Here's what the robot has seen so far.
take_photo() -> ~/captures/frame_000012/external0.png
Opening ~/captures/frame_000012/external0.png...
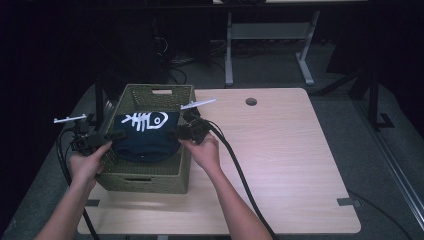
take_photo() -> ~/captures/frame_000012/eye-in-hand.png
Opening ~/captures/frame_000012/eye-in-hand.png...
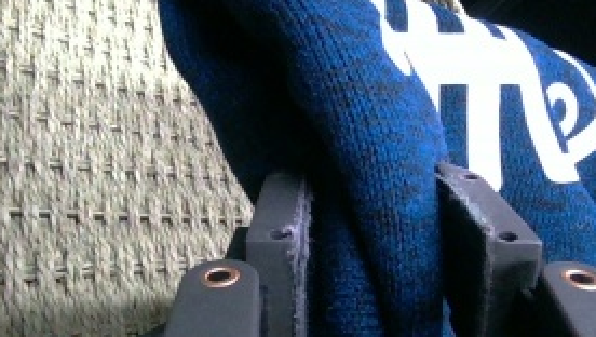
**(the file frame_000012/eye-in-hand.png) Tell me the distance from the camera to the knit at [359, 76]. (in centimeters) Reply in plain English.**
It's roughly 8.6 cm from the lens.

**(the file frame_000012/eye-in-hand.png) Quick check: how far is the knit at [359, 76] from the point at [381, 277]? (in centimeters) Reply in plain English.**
Roughly 3.7 cm in a straight line.

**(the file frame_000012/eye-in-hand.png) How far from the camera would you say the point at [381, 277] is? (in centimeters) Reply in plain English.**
Maybe 8.4 cm.

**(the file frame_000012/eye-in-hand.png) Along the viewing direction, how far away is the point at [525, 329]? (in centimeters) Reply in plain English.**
I'd estimate 6.8 cm.

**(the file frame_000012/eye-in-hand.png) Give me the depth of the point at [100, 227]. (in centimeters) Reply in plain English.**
Approximately 21.9 cm.

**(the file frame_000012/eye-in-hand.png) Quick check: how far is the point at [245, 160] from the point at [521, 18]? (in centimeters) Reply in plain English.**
roughly 190.6 cm

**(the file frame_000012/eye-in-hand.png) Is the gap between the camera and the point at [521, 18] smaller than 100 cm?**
nope

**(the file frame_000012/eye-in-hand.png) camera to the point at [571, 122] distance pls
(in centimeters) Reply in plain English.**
Somewhere near 18.2 cm.

